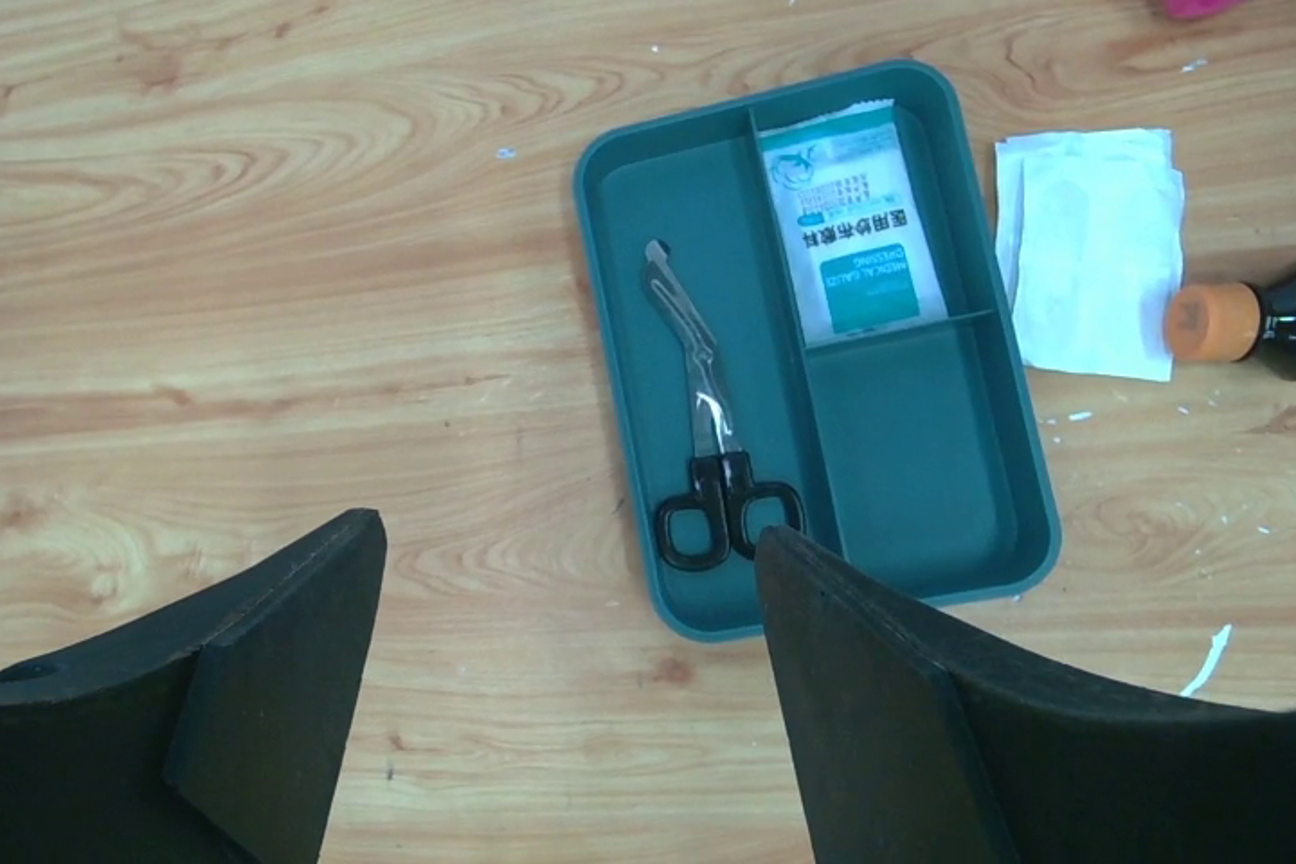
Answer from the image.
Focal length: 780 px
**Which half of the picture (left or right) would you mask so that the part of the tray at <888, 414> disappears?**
right

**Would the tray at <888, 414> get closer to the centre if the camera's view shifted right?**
yes

